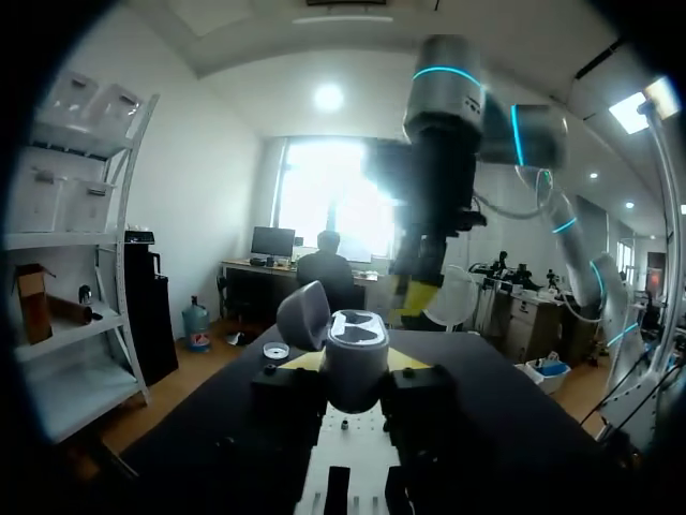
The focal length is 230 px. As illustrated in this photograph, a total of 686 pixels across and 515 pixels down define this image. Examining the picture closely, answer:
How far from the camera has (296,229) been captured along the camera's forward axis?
294.8 cm

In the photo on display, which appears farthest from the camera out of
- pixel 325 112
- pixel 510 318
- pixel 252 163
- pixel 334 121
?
pixel 252 163

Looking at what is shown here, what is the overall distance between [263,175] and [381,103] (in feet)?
6.206

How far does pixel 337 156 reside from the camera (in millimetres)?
2812

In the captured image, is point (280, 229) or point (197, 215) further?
point (280, 229)

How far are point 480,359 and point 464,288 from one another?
29.16 inches

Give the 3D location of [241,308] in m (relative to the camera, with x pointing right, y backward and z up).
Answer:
(-1.008, -1.837, -0.414)

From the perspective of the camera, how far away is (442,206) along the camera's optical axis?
0.601 feet

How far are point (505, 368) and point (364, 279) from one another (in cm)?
168.3

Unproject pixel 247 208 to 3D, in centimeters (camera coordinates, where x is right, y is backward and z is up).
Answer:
(-141.3, -271.3, 71.7)

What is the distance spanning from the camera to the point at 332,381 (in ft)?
0.286

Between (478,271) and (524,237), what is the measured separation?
114.4 cm

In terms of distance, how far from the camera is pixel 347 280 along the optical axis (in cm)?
175.9

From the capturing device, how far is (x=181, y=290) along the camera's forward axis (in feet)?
5.512

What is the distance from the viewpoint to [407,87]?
1601mm

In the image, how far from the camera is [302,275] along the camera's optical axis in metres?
1.777

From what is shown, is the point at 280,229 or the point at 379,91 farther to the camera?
the point at 280,229

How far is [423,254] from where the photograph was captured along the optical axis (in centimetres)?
20.2

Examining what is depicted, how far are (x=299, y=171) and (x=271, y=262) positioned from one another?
1.435 metres

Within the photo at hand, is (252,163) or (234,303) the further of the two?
(252,163)

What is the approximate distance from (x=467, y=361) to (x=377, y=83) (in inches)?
87.51

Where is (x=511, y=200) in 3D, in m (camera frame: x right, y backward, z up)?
(2.138, -2.413, 0.843)

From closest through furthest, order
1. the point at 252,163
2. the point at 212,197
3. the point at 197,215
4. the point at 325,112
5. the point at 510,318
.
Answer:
the point at 510,318, the point at 197,215, the point at 212,197, the point at 325,112, the point at 252,163
